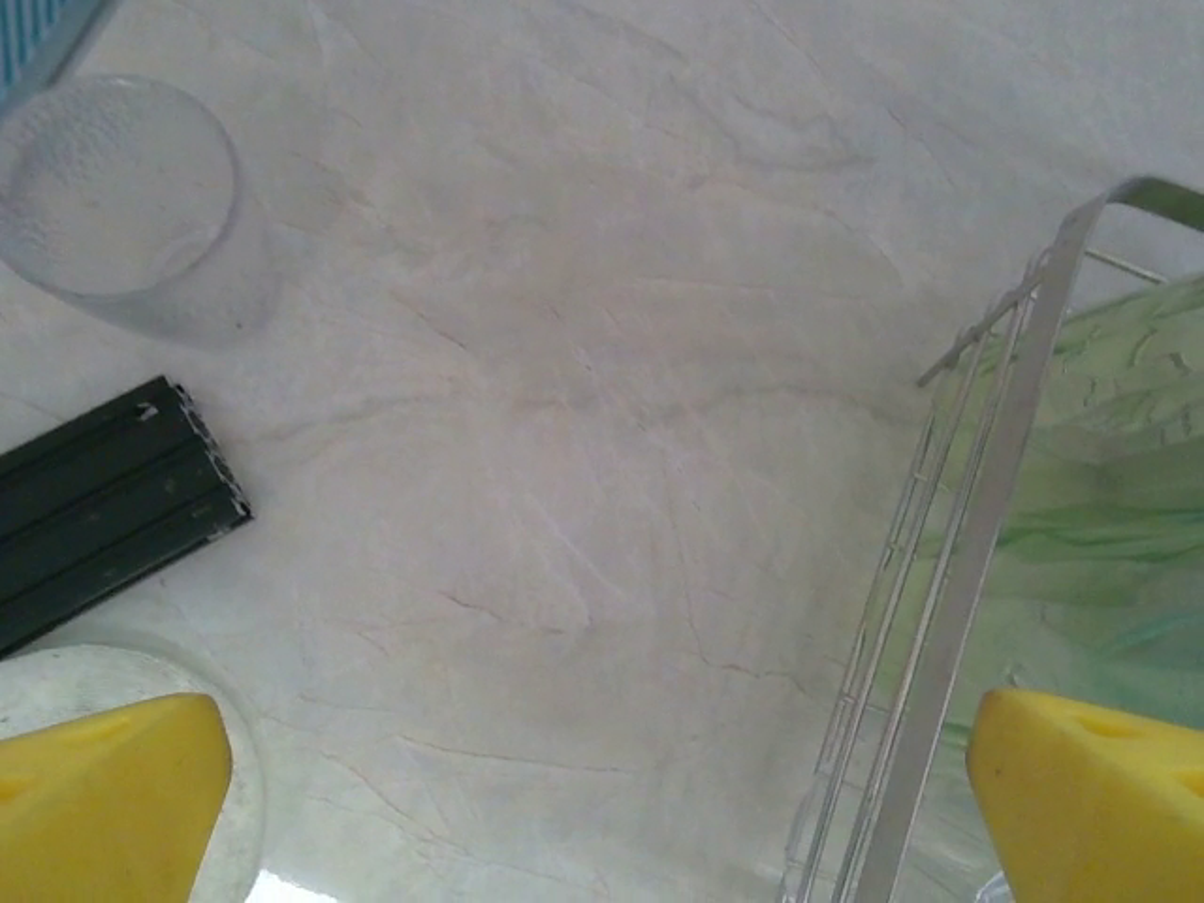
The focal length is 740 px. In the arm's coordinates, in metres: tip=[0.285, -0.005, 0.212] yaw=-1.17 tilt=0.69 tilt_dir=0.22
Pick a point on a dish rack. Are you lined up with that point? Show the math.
Dish rack: pixel (888, 789)
Going straight down, the gripper lands at: (520, 658)
Gap right in the image ≈ 0.090 m
Gap up in the image ≈ -0.031 m
Image right, in the arm's axes = (cos(yaw), sin(yaw)) = (cos(-1.17), sin(-1.17)) = (0.390, -0.921)
Image up, in the arm's axes = (-sin(yaw), cos(yaw)) = (0.921, 0.390)
Move = gap right × image right + gap up × image up = 0.090 × (0.390, -0.921) + (-0.031) × (0.921, 0.390) = (0.007, -0.095) m
Target = tip + move = (0.285, -0.005) + (0.007, -0.095) = (0.292, -0.100) m
Length of the move = √(0.007² + (-0.095)²) = 0.095 m
Lined up (within 0.02 m)? 0.095 ≥ 0.02, so no
